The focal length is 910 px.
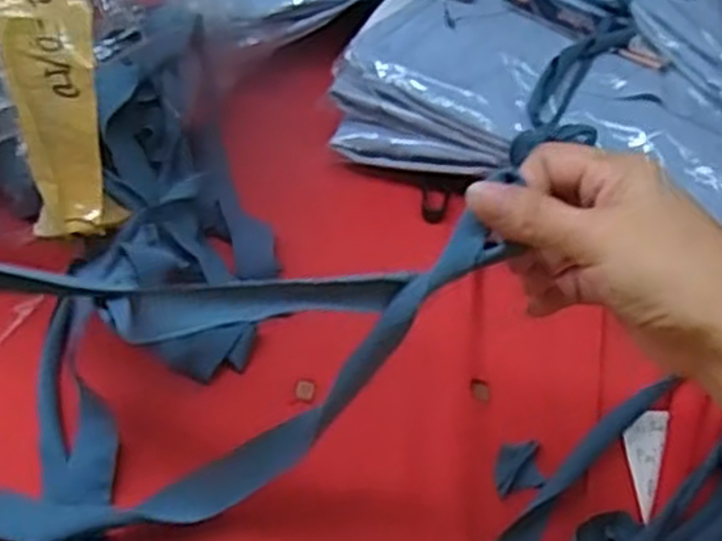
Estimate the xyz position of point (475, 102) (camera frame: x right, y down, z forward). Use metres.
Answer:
(0.070, -0.104, 0.557)

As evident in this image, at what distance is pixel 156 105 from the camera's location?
535 mm

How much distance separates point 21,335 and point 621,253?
351 mm

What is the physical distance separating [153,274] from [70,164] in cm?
6.7

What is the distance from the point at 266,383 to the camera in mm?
519

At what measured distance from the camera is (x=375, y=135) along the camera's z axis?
58.2 cm

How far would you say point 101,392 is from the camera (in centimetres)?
48.3

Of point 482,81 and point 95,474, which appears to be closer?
point 95,474

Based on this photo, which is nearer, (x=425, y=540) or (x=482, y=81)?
(x=425, y=540)

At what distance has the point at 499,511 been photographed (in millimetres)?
475

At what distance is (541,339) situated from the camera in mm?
536

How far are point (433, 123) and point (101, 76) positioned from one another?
19.9 cm

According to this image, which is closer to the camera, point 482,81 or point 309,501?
point 309,501

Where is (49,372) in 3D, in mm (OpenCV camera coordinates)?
(-174, 56, 508)

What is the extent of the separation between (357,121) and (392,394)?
0.600 feet

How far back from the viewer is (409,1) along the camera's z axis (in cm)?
59.8

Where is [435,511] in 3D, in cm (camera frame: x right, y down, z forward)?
(3.9, 12.6, 47.6)

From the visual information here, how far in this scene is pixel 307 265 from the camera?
1.864 feet

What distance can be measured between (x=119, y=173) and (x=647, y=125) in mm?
317

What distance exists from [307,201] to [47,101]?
0.681 feet

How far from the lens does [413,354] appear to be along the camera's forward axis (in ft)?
1.732
